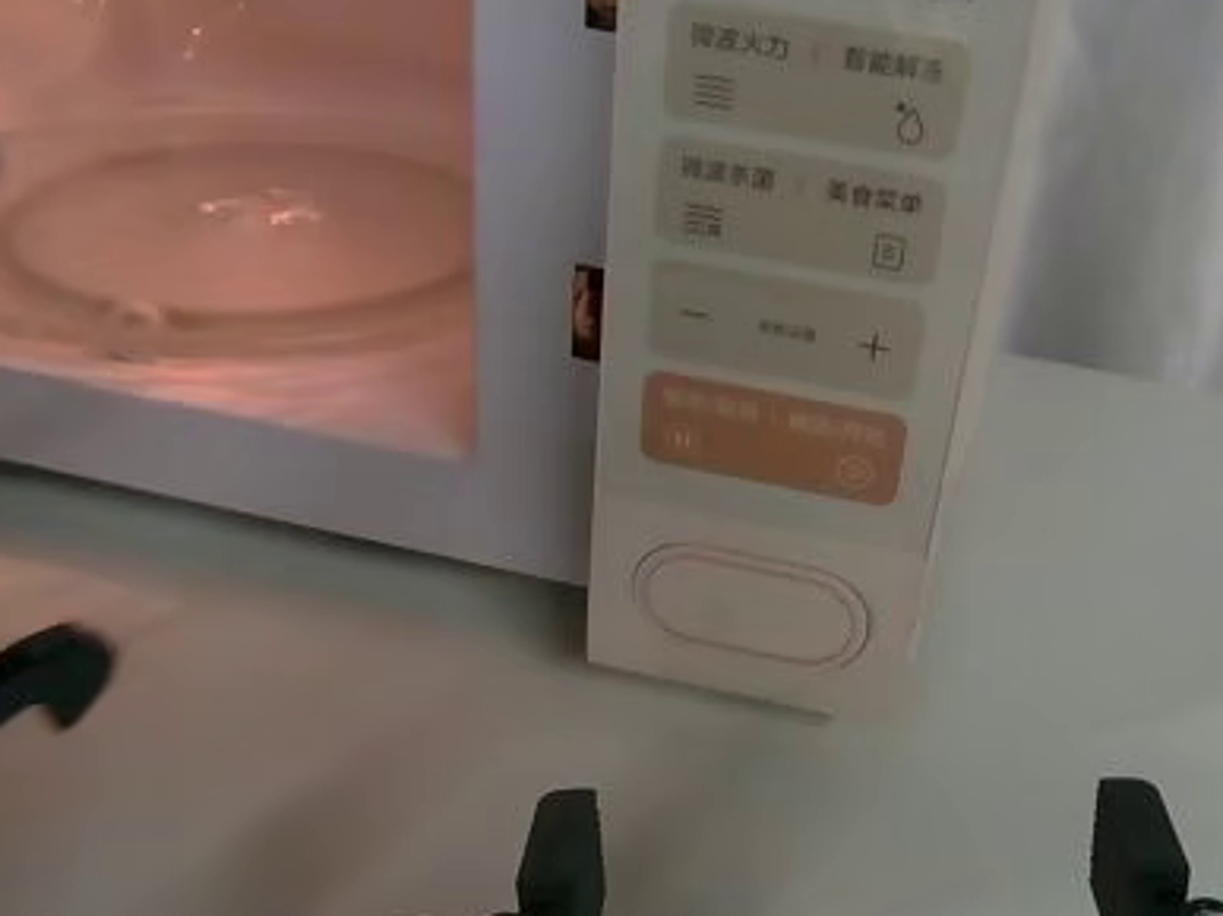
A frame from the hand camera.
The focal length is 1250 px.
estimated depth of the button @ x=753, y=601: 11.7 inches
